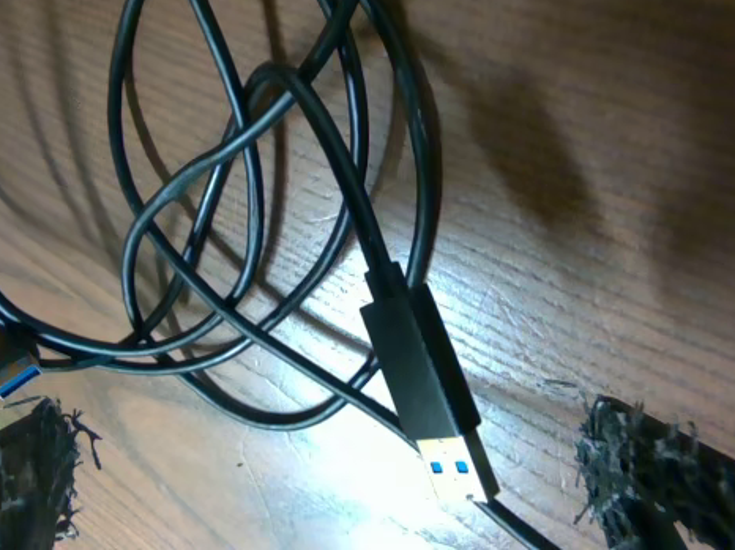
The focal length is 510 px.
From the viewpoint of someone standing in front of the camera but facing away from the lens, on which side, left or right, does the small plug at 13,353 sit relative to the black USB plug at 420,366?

left

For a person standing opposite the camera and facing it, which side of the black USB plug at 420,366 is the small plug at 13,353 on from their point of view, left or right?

right

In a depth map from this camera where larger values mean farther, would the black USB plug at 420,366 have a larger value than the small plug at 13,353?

no

